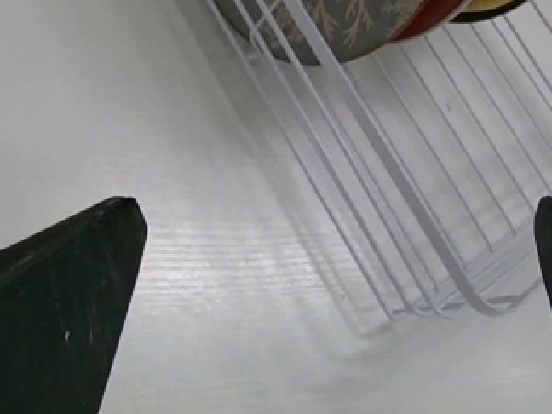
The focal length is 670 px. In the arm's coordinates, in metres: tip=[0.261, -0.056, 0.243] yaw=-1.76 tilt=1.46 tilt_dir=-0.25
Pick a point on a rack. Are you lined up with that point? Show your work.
Rack: at (428, 143)
Spot straight below the gripper: (115, 393)
Offset right in the image: about 0.198 m
Offset up in the image: about 0.201 m
Image right, in the arm's axes = (cos(yaw), sin(yaw)) = (cos(-1.76), sin(-1.76)) = (-0.188, -0.982)
Image up, in the arm's axes = (-sin(yaw), cos(yaw)) = (0.982, -0.188)
Move = offset right * image right + offset up * image up = 0.198 * (-0.188, -0.982) + 0.201 * (0.982, -0.188) = (0.160, -0.232) m
New position = tip + move = (0.261, -0.056) + (0.160, -0.232) = (0.421, -0.288) m
Distance to move = sqrt(0.160^2 + (-0.232)^2) = 0.282 m
Lined up (within 0.02 m)? 0.282 >= 0.02, so no
